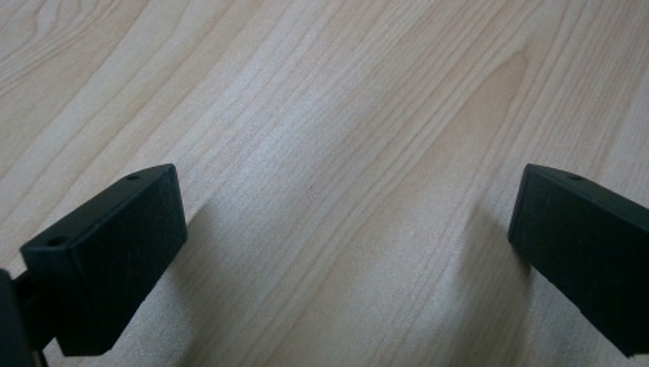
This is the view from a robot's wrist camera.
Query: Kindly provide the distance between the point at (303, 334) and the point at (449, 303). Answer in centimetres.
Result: approx. 4 centimetres
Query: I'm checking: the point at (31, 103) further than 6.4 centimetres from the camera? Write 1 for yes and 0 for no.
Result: 1
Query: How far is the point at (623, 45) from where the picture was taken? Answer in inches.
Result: approx. 5 inches
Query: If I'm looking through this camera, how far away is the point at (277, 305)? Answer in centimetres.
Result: approx. 9 centimetres
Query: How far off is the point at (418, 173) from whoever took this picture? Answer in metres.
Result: approx. 0.10 metres
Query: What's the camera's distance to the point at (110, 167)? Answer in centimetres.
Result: approx. 10 centimetres
